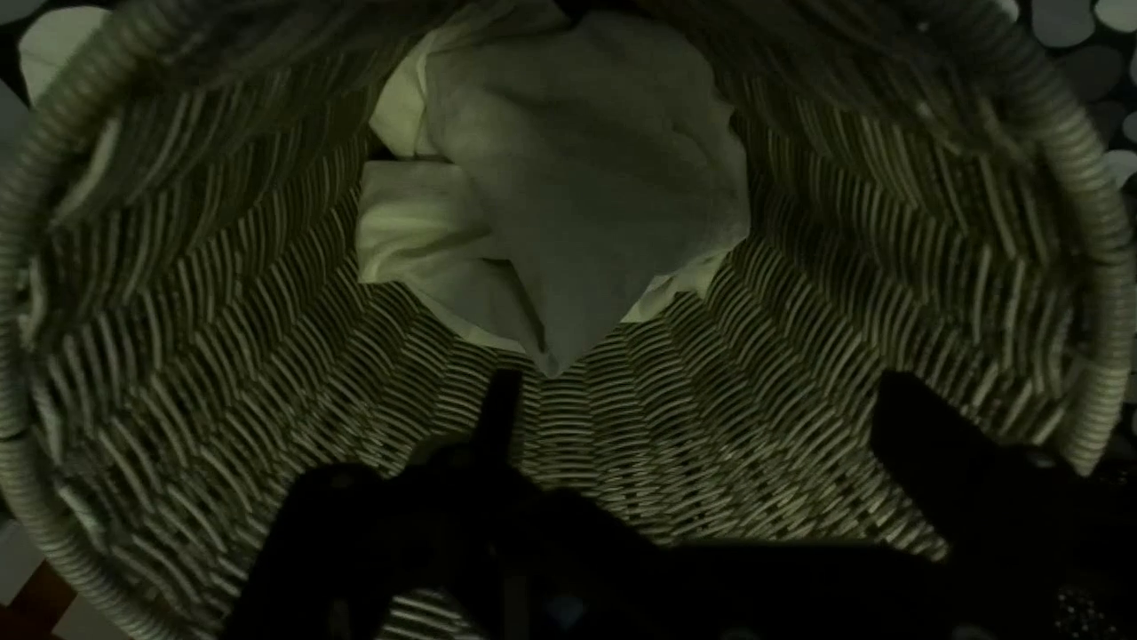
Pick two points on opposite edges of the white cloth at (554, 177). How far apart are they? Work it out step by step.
Actual size ≈ 18.7 cm
Endpoints: (379, 101), (726, 252)
Size in the image = √((726 - 379)² + (252 - 101)²) = 378 px
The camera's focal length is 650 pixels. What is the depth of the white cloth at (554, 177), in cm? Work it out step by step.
Distance = focal length · actual size / size in the image = 650 · 18.7 / 378 = 32.2 cm
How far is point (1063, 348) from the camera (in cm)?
15.8
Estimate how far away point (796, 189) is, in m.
0.286
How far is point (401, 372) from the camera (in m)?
0.332
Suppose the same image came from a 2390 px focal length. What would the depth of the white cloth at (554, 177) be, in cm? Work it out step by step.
Distance = focal length · actual size / size in the image = 2390 · 18.7 / 378 = 118.2 cm
